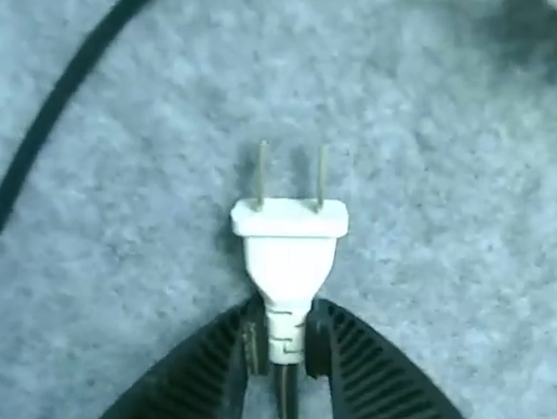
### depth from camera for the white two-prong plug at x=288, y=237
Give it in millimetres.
Approximately 112 millimetres.

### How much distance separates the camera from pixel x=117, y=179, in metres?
Approximately 0.124 metres.

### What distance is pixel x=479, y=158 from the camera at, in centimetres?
Approximately 12.1 centimetres.

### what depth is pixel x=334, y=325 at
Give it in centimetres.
Approximately 11.1 centimetres.

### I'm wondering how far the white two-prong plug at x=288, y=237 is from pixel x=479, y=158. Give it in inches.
Approximately 2.1 inches.

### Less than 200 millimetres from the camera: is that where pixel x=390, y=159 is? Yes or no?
Yes.

